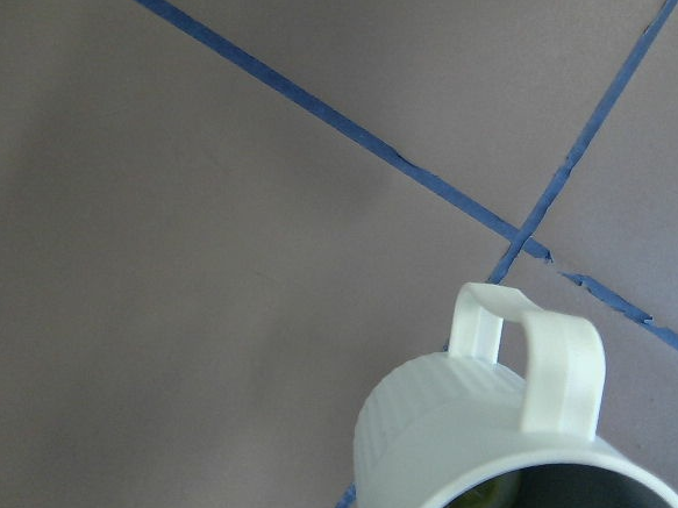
How far is the surface at (366, 119) from me, looking through this camera?
[1] 36 cm
[2] 78 cm
Answer:
1
How far is the surface at (315, 303) from me, looking through this camera?
[1] 25 cm
[2] 37 cm
Answer:
2
How far is the surface at (528, 427) from me, looking through this camera?
[1] 31 cm
[2] 15 cm
[3] 3 cm
[4] 7 cm
Answer:
2
How far is the surface at (27, 322) from me, looking through this camera?
[1] 18 cm
[2] 35 cm
Answer:
2
How far is the surface at (295, 466) from me, looking through this camera?
[1] 39 cm
[2] 55 cm
Answer:
1
How far is the surface at (85, 315) from me, looking through this camera?
[1] 35 cm
[2] 79 cm
[3] 119 cm
[4] 53 cm
Answer:
1
Let me know whether the surface at (604, 409) is farther from the camera than 20 cm.
[1] No
[2] Yes
Answer:
2
Determine the distance from the surface at (315, 303) to the surface at (27, 322).
[1] 10 cm
[2] 5 cm
[3] 19 cm
Answer:
3
